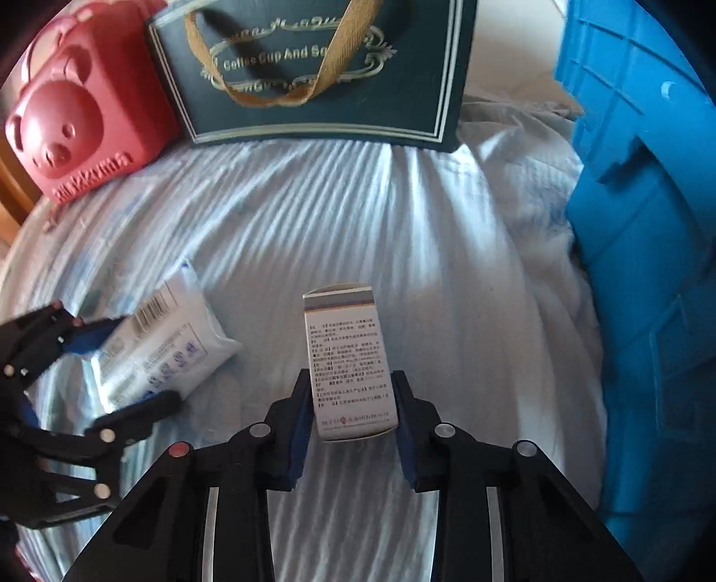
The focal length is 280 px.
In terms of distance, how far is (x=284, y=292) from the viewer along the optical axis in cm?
15.3

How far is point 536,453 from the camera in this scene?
6.1 centimetres

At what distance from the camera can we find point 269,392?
126 millimetres

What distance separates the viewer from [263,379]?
0.13m

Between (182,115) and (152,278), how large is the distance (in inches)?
7.34

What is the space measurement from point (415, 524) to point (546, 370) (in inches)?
3.86

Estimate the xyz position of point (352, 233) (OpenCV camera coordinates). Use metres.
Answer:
(0.000, -0.045, 0.168)

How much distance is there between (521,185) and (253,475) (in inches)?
10.15

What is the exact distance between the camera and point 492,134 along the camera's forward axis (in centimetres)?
20.7

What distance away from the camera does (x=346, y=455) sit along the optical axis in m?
0.11

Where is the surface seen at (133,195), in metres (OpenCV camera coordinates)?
(-0.243, -0.122, 0.217)

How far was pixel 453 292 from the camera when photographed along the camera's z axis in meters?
0.14

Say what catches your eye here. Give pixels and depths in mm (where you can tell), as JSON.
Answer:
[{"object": "blue plastic crate", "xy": [649, 224]}, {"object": "pack", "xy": [179, 349]}, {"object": "red bear-shaped case", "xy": [67, 121]}, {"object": "small white medicine box", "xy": [347, 353], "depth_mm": 103}]

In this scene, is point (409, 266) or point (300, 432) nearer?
point (300, 432)

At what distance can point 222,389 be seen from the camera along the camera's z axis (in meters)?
0.13

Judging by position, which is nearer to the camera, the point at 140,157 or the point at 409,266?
the point at 409,266

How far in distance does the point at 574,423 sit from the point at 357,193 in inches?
7.84

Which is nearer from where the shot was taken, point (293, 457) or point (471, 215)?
point (293, 457)
